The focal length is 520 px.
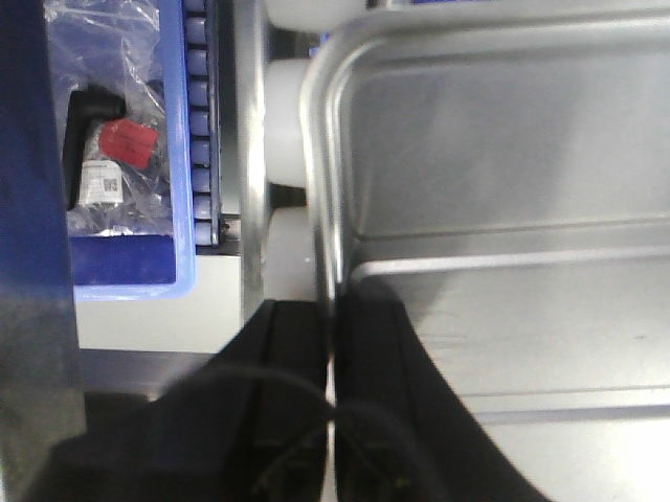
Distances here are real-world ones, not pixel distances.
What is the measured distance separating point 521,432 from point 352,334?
0.073m

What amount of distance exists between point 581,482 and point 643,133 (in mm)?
96

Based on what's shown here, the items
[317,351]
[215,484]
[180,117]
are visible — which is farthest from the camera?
[180,117]

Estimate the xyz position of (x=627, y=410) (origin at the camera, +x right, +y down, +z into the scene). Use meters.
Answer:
(0.079, 0.048, 0.135)

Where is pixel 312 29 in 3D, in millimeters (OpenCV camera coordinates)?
(-2, -45, 119)

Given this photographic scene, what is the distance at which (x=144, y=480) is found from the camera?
53mm

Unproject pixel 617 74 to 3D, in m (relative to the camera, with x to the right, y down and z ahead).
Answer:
(0.057, -0.030, 0.101)

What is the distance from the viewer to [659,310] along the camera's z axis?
0.403 ft

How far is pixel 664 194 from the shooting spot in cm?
11.3

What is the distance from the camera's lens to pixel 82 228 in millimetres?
580

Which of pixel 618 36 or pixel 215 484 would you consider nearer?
pixel 215 484

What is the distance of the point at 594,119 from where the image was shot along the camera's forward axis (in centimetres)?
10.5

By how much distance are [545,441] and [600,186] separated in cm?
7.2

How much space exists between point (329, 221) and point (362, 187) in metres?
0.011

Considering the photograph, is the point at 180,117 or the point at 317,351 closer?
the point at 317,351

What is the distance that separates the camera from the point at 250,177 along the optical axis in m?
0.116

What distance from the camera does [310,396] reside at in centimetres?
7.9

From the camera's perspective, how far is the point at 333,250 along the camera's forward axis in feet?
0.354

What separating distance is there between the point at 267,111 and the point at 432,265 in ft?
0.159

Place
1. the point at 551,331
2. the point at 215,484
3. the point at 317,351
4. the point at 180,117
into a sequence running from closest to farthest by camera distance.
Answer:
the point at 215,484 < the point at 317,351 < the point at 551,331 < the point at 180,117

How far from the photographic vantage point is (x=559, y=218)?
114 millimetres

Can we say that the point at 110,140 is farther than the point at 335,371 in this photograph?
Yes

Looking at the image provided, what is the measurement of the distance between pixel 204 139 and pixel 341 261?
1.595 feet
